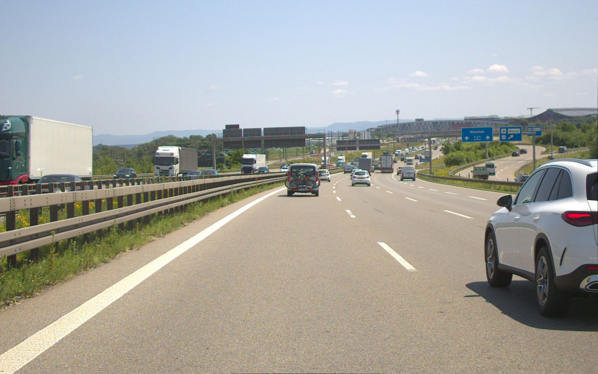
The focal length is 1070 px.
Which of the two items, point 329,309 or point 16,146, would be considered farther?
point 16,146

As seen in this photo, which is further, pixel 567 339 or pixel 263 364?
pixel 567 339

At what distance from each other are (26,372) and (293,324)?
323 cm

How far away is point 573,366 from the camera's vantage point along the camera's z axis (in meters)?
8.30

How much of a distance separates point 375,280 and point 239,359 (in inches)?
244

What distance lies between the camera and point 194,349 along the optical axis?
9062 mm

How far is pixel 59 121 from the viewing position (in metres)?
52.1

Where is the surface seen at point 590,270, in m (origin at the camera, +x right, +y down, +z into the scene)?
(2.63, 0.78, 9.56)

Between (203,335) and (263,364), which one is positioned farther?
(203,335)

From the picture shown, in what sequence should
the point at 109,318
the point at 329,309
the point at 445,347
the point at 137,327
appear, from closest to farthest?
1. the point at 445,347
2. the point at 137,327
3. the point at 109,318
4. the point at 329,309

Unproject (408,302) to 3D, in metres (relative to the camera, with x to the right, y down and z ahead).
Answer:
(1.29, 1.37, 12.36)

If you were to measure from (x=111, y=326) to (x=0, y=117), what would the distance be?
39.3m

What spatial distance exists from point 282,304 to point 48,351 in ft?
12.5

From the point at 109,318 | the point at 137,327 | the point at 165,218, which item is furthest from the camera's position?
the point at 165,218

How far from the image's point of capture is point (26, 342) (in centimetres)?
940

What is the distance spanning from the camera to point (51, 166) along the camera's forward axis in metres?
50.8

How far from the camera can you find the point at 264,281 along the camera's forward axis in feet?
47.5

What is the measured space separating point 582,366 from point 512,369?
59 centimetres

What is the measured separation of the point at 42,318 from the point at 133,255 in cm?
789

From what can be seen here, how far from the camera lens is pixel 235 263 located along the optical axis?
17.2 m

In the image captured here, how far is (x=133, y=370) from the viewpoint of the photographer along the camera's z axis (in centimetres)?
806

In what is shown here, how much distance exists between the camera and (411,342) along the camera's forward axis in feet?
30.9

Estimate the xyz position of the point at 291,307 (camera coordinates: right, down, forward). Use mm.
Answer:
(-63, 1370, 11889)
